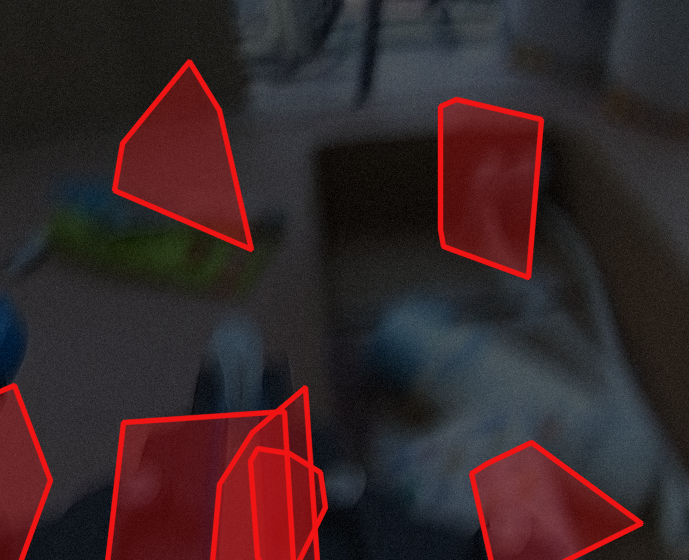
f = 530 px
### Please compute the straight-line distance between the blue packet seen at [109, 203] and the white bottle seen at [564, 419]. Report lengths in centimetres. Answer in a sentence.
In the real scene, the blue packet seen at [109, 203] and the white bottle seen at [564, 419] are separated by 32.0cm, point to point.

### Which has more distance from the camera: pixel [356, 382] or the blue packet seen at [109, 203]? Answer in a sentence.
Of the blue packet seen at [109, 203] and pixel [356, 382], the more distant from the viewpoint is the blue packet seen at [109, 203].

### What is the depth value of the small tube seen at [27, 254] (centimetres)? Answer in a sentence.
The depth of the small tube seen at [27, 254] is 33.5cm.

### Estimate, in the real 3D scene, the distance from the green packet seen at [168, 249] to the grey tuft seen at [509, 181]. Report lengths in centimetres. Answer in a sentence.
distance from the green packet seen at [168, 249] to the grey tuft seen at [509, 181] is roughly 21.8cm

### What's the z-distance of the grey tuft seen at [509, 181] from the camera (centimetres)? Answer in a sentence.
The camera sees the grey tuft seen at [509, 181] at a depth of 30.7cm.

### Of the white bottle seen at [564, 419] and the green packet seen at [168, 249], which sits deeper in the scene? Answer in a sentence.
Looking at the white bottle seen at [564, 419] and the green packet seen at [168, 249], the one further back is the green packet.

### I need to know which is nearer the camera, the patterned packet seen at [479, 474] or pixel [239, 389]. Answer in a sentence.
The patterned packet seen at [479, 474] and pixel [239, 389] differ in depth, and the closer of them is pixel [239, 389].

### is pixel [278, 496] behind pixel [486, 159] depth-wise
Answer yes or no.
no

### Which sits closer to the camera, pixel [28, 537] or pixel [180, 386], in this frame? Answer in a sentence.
Comparing pixel [28, 537] and pixel [180, 386], the smaller distance from the camera belongs to pixel [28, 537].

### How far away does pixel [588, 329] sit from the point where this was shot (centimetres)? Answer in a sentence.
Pixel [588, 329] lies at roughly 27.6cm from the camera.

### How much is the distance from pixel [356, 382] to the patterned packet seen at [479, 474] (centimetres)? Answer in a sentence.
The actual distance between pixel [356, 382] and the patterned packet seen at [479, 474] is close to 9.3cm.

